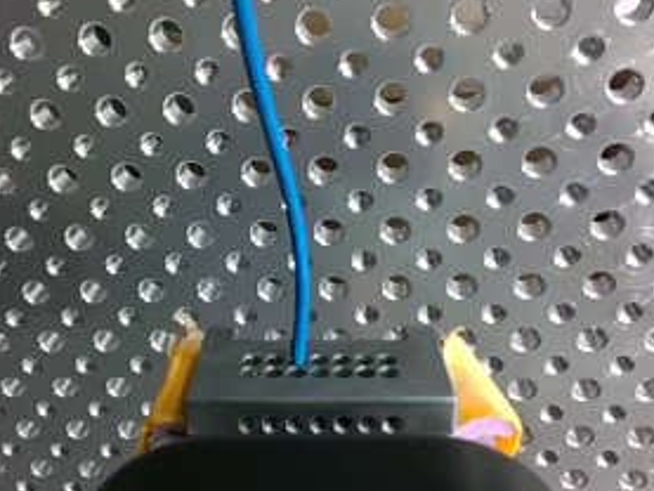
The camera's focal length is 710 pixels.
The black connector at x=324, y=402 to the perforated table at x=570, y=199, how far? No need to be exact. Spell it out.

five inches

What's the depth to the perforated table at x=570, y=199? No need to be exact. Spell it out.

eight inches

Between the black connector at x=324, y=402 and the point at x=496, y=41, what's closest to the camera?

the black connector at x=324, y=402

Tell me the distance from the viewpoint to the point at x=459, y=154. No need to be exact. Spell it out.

eight inches

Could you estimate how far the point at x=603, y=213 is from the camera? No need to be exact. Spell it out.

eight inches

